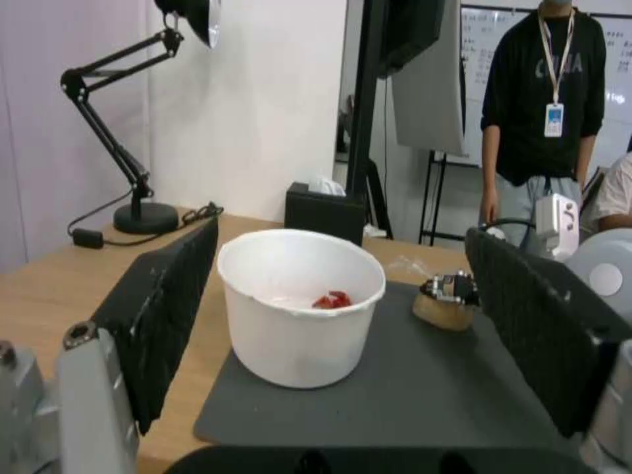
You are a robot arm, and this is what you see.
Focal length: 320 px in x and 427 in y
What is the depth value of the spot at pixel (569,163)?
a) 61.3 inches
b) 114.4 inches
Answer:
a)
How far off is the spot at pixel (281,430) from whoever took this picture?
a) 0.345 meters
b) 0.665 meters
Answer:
a)
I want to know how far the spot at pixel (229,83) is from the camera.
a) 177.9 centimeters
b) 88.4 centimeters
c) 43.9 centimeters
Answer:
b)
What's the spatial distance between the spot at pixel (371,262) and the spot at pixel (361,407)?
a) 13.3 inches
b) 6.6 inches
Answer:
b)
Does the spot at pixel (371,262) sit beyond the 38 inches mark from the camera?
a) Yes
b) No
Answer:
b)
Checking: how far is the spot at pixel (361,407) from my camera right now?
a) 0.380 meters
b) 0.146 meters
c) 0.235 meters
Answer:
a)
